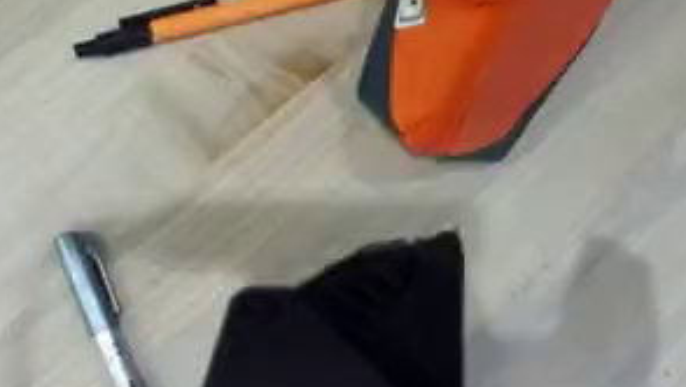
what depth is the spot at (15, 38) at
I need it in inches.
15.6 in.
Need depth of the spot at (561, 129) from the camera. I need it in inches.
16.0 in.
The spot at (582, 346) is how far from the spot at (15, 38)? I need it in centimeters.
29.2 cm.
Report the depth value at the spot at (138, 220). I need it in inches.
15.4 in.
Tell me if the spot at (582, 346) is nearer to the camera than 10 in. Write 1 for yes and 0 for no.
0
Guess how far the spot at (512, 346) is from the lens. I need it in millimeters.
396 mm.
